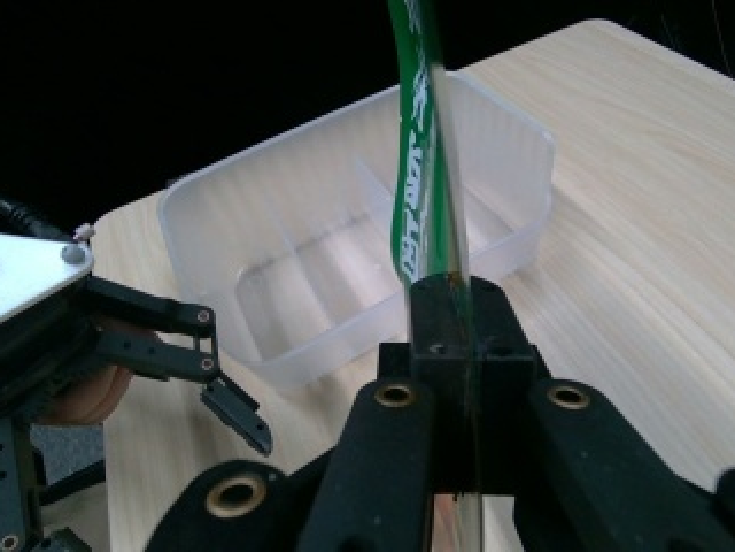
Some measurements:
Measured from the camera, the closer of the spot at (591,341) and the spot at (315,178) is the spot at (591,341).
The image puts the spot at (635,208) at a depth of 37.1 cm.
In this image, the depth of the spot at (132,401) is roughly 35.5 cm.
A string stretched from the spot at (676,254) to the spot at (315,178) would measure 26.9 cm.
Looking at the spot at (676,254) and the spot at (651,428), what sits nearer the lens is the spot at (651,428).
